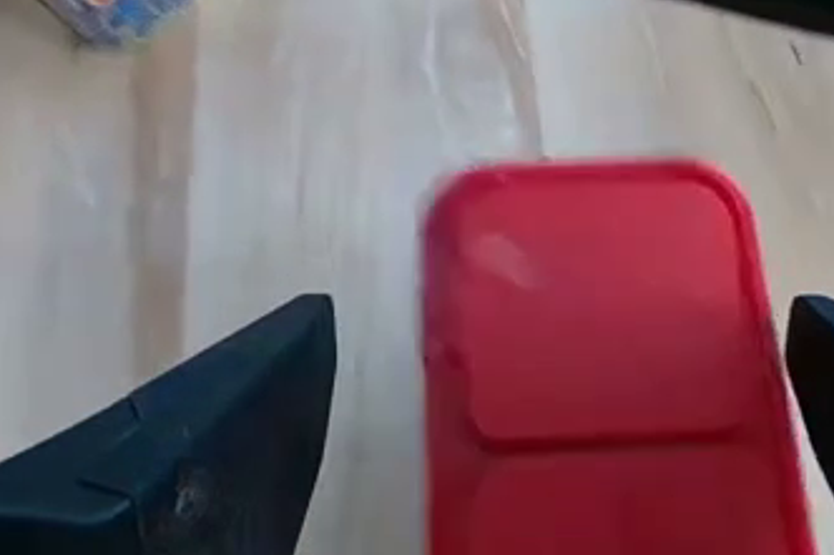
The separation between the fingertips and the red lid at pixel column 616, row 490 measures 2.2cm.
